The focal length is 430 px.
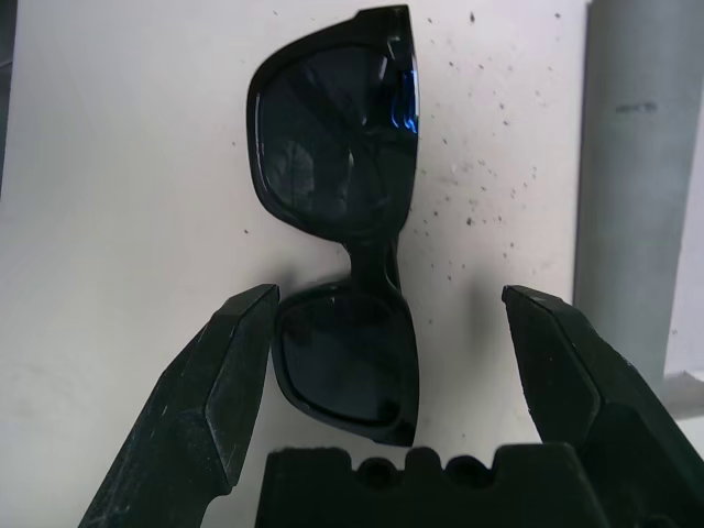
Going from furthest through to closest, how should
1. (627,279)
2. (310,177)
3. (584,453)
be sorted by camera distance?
(627,279), (310,177), (584,453)

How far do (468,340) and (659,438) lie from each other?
10.6cm

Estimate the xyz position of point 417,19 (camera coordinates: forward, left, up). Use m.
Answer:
(0.132, -0.022, 0.073)

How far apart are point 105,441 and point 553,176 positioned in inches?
7.70

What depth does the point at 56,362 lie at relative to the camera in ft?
0.50

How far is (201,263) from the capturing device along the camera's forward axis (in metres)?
0.15

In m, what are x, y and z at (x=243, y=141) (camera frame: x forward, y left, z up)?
(0.137, 0.032, 0.037)

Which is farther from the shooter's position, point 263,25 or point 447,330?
point 447,330

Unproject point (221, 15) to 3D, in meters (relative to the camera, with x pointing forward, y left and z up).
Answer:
(0.124, 0.036, 0.070)

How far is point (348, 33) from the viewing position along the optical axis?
11.7 cm

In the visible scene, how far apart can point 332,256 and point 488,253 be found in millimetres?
59

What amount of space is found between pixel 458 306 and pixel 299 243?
6.6cm

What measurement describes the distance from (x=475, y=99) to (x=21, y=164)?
0.14m

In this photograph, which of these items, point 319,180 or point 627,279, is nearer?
point 319,180

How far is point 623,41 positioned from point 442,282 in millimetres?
94

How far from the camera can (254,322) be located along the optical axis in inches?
4.20

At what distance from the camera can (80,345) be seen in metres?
0.15

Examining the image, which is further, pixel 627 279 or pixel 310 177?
pixel 627 279

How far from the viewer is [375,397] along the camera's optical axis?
6.14 inches

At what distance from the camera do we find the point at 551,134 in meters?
0.15

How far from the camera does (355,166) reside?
124 mm

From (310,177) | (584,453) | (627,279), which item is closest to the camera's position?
(584,453)

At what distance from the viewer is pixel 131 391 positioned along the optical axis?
16.1cm
